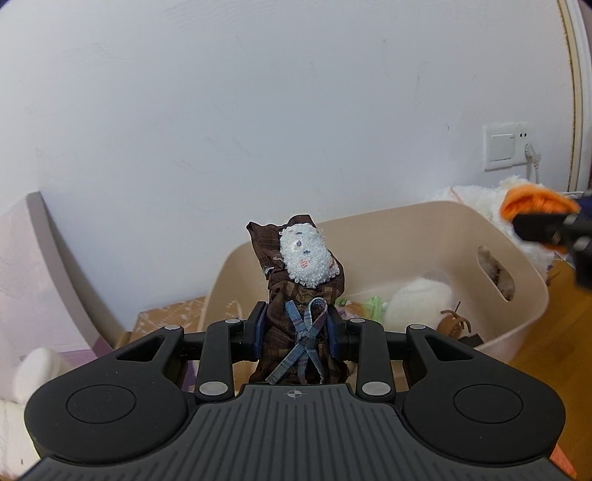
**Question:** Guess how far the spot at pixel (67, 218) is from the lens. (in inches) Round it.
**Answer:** 14 in

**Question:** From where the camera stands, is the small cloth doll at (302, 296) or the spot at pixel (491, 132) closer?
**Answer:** the small cloth doll at (302, 296)

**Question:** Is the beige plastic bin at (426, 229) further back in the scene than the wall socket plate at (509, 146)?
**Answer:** no

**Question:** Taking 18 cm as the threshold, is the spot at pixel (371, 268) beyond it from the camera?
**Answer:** yes

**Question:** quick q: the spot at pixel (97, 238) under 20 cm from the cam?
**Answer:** no

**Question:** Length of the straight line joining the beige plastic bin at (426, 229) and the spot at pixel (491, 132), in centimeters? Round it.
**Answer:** 27 cm

